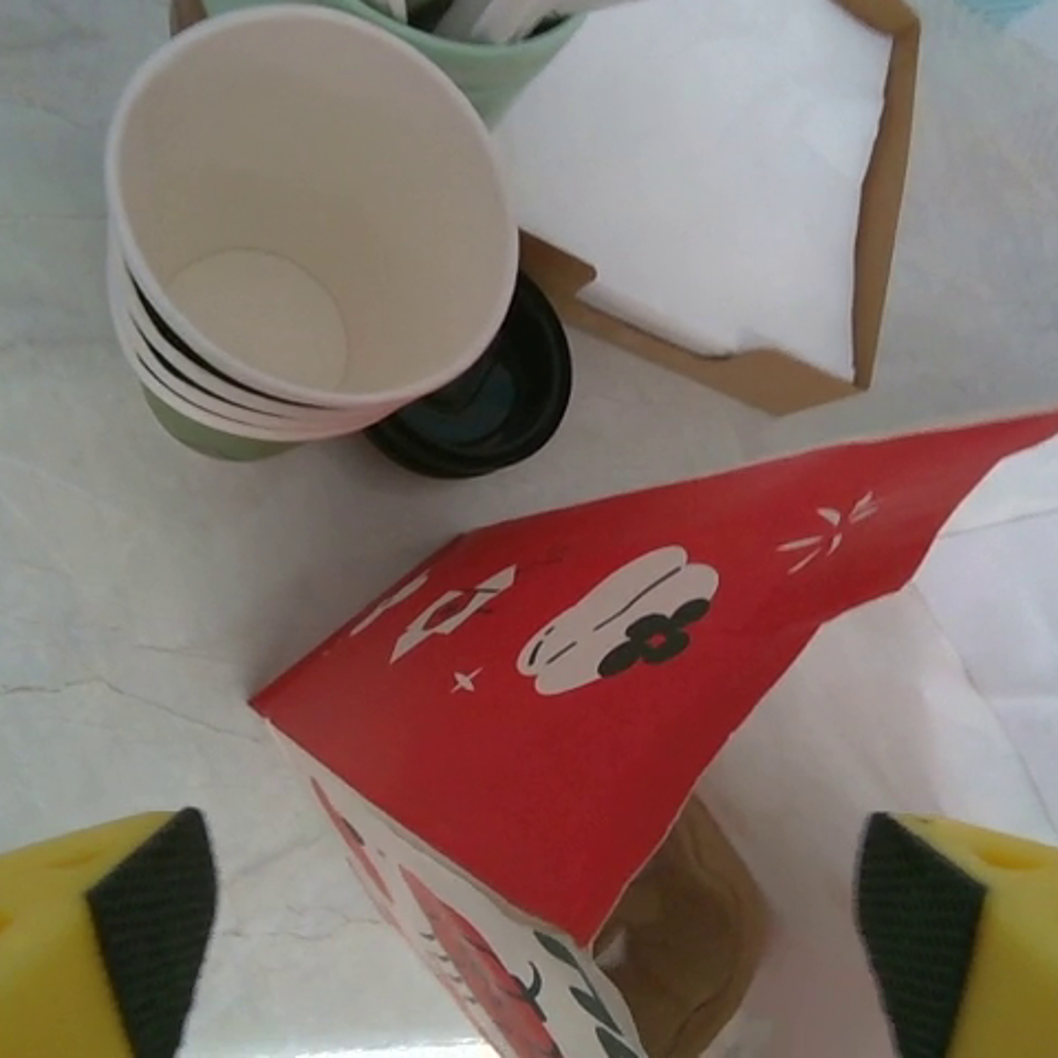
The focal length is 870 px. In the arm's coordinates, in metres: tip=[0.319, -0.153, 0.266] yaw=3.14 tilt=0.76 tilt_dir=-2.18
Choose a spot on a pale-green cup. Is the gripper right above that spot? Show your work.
Pale-green cup: pixel (490, 76)
Going straight down, the gripper lands at: (205, 722)
Gap right in the image ≈ 0.039 m
Gap up in the image ≈ 0.166 m
Image right, in the arm's axes = (cos(yaw), sin(yaw)) = (cos(3.14), sin(3.14)) = (-1.000, 0.002)
Image up, in the arm's axes = (-sin(yaw), cos(yaw)) = (-0.002, -1.000)
Move = gap right * image right + gap up * image up = 0.039 * (-1.000, 0.002) + 0.166 * (-0.002, -1.000) = (-0.039, -0.166) m
Goal = tip + move = (0.319, -0.153) + (-0.039, -0.166) = (0.280, -0.319) m
Distance to move = sqrt((-0.039)^2 + (-0.166)^2) = 0.171 m
Lined up (within 0.02 m)? 0.171 >= 0.02, so no
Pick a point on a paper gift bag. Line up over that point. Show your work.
Paper gift bag: pixel (975, 622)
Going straight down, the gripper lands at: (205, 722)
Gap right in the image ≈ 0.117 m
Gap up in the image ≈ 0.028 m
Image right, in the arm's axes = (cos(yaw), sin(yaw)) = (cos(3.14), sin(3.14)) = (-1.000, 0.002)
Image up, in the arm's axes = (-sin(yaw), cos(yaw)) = (-0.002, -1.000)
Move = gap right * image right + gap up * image up = 0.117 * (-1.000, 0.002) + 0.028 * (-0.002, -1.000) = (-0.117, -0.028) m
Goal = tip + move = (0.319, -0.153) + (-0.117, -0.028) = (0.202, -0.181) m
Distance to move = sqrt((-0.117)^2 + (-0.028)^2) = 0.120 m
Lined up to begin with (within 0.02 m)? 0.120 >= 0.02, so no
